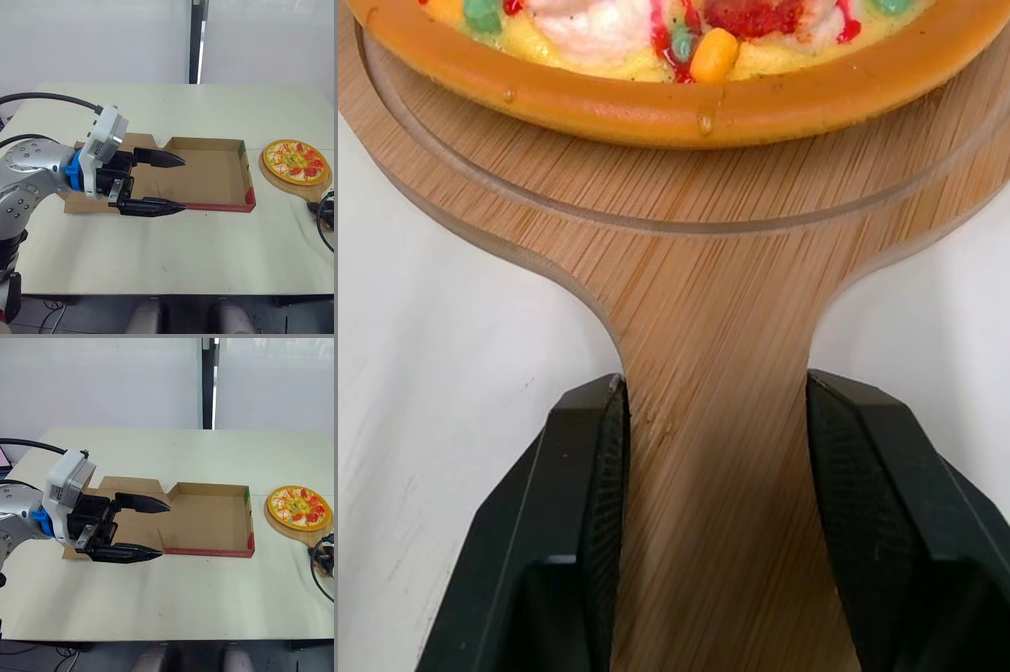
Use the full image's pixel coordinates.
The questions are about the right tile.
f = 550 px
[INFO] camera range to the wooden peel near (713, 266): 11 centimeters
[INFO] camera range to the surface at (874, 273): 13 centimeters
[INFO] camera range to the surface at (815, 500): 9 centimeters
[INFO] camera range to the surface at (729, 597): 8 centimeters
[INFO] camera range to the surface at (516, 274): 13 centimeters
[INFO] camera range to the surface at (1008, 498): 10 centimeters
